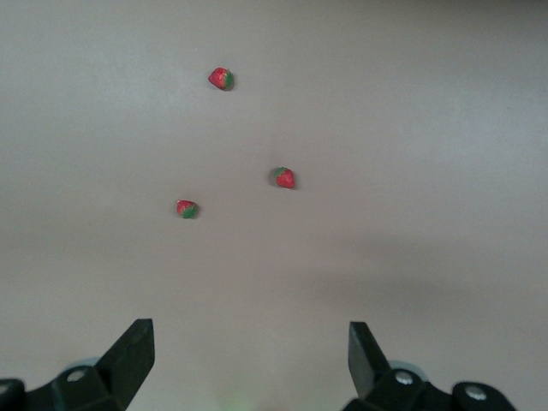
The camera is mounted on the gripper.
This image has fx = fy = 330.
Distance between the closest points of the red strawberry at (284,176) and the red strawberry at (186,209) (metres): 0.14
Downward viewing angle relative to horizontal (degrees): 79
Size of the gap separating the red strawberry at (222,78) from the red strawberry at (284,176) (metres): 0.15
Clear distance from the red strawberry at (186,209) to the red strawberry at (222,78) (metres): 0.19
